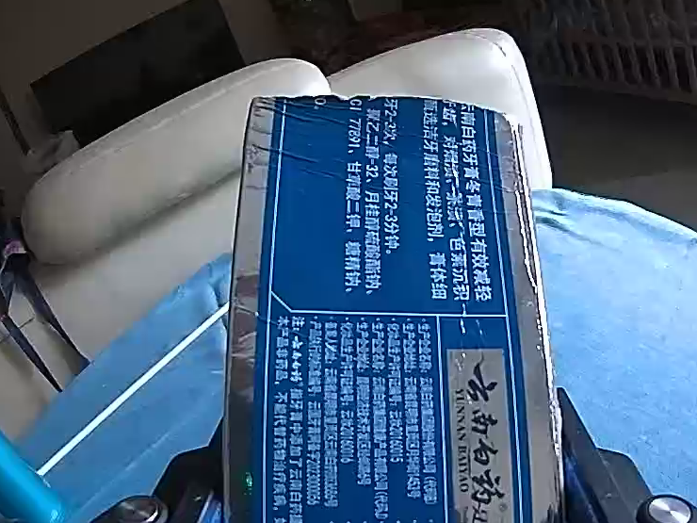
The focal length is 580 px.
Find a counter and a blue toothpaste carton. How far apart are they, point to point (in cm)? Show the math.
Counter: pixel (661, 360), depth ≈ 41.5 cm
Blue toothpaste carton: pixel (388, 351), depth ≈ 8.9 cm
Gap in the image plane ≈ 22.2 cm
Depth gap = 41.5 - 8.9 = 32.6 cm
Straight-line distance = sqrt(gap in the image plane^2 + depth gap^2) = sqrt(22.2^2 + 32.6^2) = 39.4 cm
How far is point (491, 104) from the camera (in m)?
0.981
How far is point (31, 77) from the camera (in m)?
3.865
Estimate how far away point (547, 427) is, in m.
0.088
